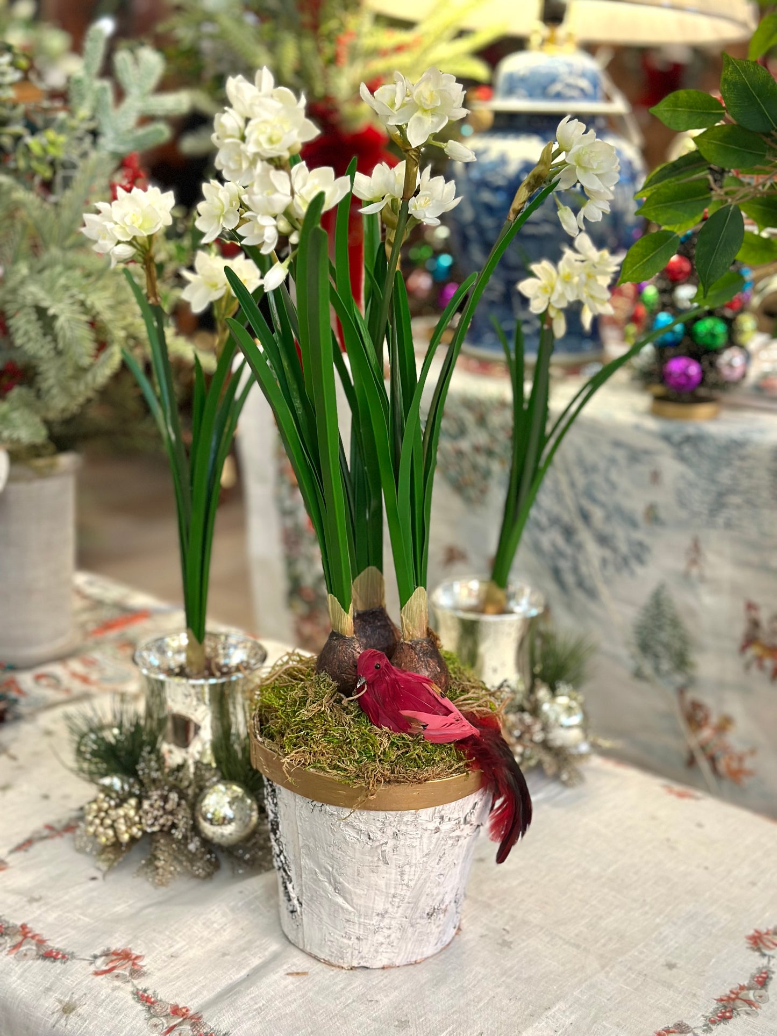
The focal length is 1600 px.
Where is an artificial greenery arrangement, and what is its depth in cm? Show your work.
Position in the image: (166, 801)
Edges: (75, 753), (269, 855)
Span in pixels = √((269 − 75)² + (855 − 753)²) = 219 px
True span ≈ 16.2 cm
Depth = focal length × true span ÷ span in pixels = 1600 × 16.2 ÷ 219 = 118.4 cm
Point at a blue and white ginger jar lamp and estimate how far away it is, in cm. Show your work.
Position in the image: (504, 172)
Edges: (500, 352), (560, 51)
Span in pixels = √((560 − 500)² + (352 − 51)²) = 307 px
True span ≈ 34.7 cm
Depth = focal length × true span ÷ span in pixels = 1600 × 34.7 ÷ 307 = 180.8 cm
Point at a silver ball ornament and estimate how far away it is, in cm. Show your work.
Position in the image: (226, 813)
Edges: (223, 780), (229, 844)
Span in pixels = √((229 − 223)² + (844 − 780)²) = 64 px
True span ≈ 4.7 cm
Depth = focal length × true span ÷ span in pixels = 1600 × 4.7 ÷ 64 = 117.5 cm
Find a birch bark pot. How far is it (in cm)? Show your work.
Position in the image: (369, 861)
Edges: (269, 828), (464, 892)
Span in pixels = √((464 − 269)² + (892 − 828)²) = 205 px
True span ≈ 13.3 cm
Depth = focal length × true span ÷ span in pixels = 1600 × 13.3 ÷ 205 = 103.8 cm
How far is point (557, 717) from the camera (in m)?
1.30
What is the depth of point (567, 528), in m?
1.77
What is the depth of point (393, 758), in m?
1.01
